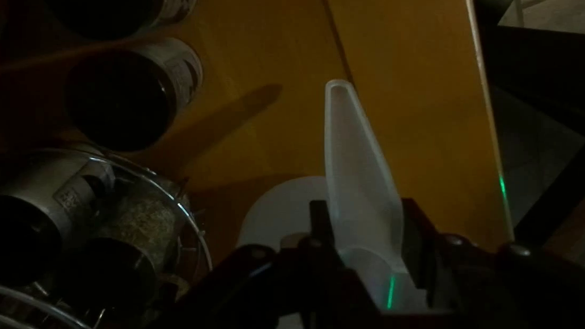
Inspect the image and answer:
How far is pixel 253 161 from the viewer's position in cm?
27.4

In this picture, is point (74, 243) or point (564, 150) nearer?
point (74, 243)

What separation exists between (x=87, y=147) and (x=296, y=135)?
0.136 m

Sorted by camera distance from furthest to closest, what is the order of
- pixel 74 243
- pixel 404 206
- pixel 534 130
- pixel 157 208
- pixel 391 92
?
pixel 534 130 → pixel 391 92 → pixel 157 208 → pixel 74 243 → pixel 404 206

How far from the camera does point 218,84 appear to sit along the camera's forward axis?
0.829 ft

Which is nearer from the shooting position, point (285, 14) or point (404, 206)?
point (404, 206)

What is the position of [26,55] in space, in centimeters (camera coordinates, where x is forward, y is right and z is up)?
(24.4, -16.5, 6.7)

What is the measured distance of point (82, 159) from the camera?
0.766 ft

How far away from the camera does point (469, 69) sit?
25.3cm

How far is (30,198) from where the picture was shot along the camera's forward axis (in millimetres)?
192

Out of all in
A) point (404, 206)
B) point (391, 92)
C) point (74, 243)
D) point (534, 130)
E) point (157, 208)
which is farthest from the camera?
point (534, 130)

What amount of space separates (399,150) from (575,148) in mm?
1062

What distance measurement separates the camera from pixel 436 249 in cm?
12.3

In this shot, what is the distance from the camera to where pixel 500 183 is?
0.286 metres

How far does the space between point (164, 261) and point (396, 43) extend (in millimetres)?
191

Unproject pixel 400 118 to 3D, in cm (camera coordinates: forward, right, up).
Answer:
(26.4, 7.3, 3.1)

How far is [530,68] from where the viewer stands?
631 mm

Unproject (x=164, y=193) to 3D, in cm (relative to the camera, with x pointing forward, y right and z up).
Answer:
(24.0, -7.9, -1.8)

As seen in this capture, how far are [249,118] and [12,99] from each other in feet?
0.502

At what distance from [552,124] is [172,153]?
3.642ft

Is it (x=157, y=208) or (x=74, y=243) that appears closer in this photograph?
(x=74, y=243)

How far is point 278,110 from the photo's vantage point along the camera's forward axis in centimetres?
26.0

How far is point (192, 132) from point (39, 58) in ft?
0.336
